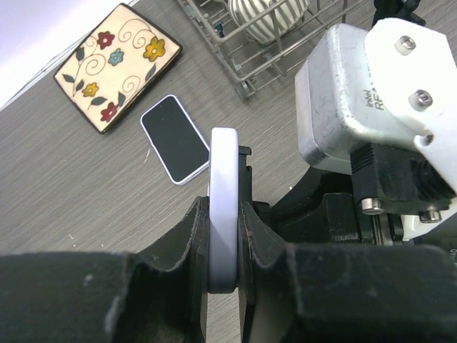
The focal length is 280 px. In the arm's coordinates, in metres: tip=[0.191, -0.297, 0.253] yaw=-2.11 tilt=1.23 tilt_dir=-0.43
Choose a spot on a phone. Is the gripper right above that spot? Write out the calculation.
Phone: pixel (180, 146)
Where the gripper would land: (222, 207)
Error right in the picture: about -0.135 m
Error up in the picture: about 0.152 m
Picture right, in the arm's axes = (cos(yaw), sin(yaw)) = (cos(-2.11), sin(-2.11)) = (-0.513, -0.858)
Picture up, in the arm's axes = (-sin(yaw), cos(yaw)) = (0.858, -0.513)
Move = error right * picture right + error up * picture up = -0.135 * (-0.513, -0.858) + 0.152 * (0.858, -0.513) = (0.200, 0.038) m
New position = tip + move = (0.191, -0.297) + (0.200, 0.038) = (0.391, -0.259) m
Length of the move = sqrt(0.200^2 + 0.038^2) = 0.204 m
Lined up (within 0.02 m)? 0.204 >= 0.02, so no
